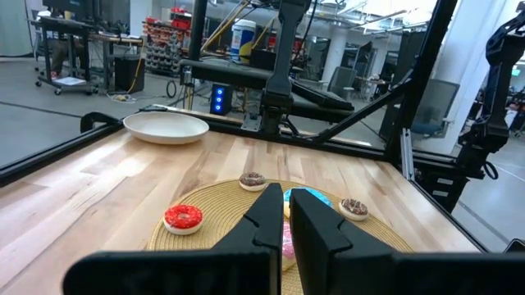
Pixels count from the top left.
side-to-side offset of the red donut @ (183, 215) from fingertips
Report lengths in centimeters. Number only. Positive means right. -11
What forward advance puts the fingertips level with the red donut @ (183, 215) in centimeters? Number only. 19
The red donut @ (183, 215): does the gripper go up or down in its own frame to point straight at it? down
